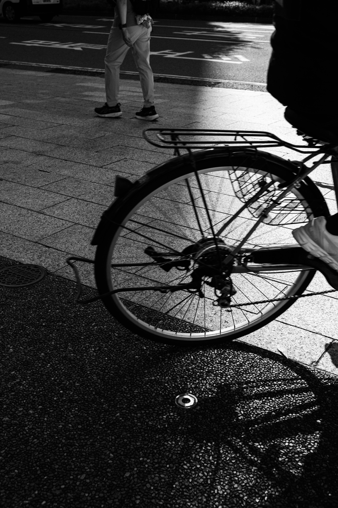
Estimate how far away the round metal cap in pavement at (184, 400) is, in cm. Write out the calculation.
Opposite edges: (174, 401), (197, 401)
Real size ~ 9.4 cm
Size in the image = 197 - 174 = 23 px
Focal length ~ 520 px
Distance = focal length * real size / size in the image = 520 * 9.4 / 23 = 212.5 cm
